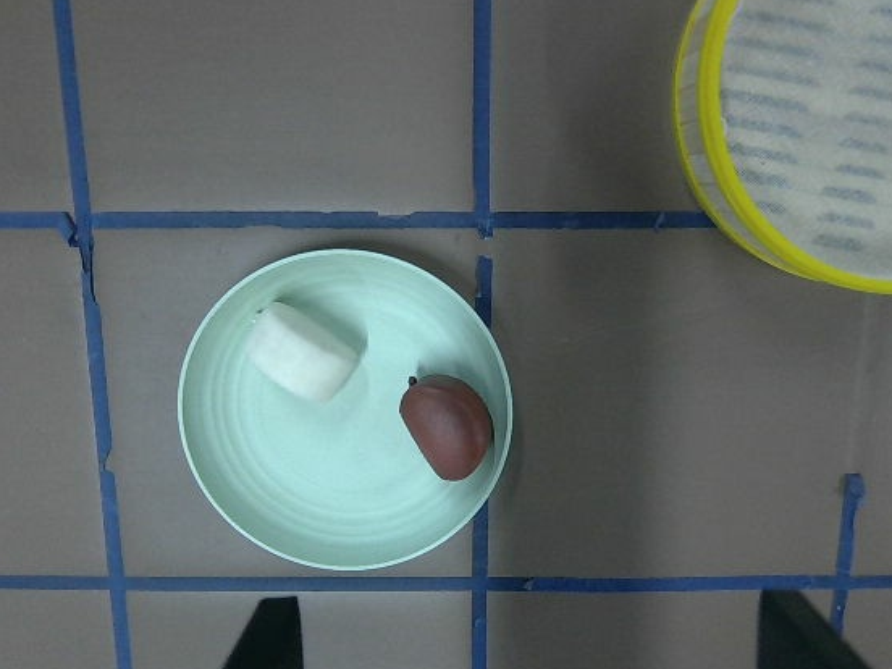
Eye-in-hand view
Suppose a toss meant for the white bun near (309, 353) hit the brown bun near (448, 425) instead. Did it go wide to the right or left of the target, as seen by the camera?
Right
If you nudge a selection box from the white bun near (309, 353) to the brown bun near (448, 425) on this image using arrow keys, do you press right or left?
Right
